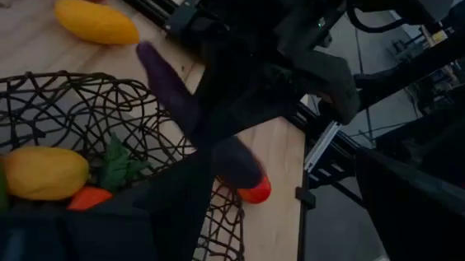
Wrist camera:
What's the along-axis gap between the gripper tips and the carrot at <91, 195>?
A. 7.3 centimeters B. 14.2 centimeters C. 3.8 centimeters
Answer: B. 14.2 centimeters
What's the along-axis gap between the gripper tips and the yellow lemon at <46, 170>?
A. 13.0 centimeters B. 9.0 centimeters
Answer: A. 13.0 centimeters
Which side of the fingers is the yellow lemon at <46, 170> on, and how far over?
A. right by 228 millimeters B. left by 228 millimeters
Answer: B. left by 228 millimeters
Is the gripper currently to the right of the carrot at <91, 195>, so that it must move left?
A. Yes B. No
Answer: A. Yes
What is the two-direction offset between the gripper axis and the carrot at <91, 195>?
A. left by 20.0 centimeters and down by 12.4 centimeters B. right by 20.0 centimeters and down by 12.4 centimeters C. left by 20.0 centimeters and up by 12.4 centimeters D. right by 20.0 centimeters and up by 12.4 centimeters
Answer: A. left by 20.0 centimeters and down by 12.4 centimeters
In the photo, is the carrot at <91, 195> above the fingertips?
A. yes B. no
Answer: B. no
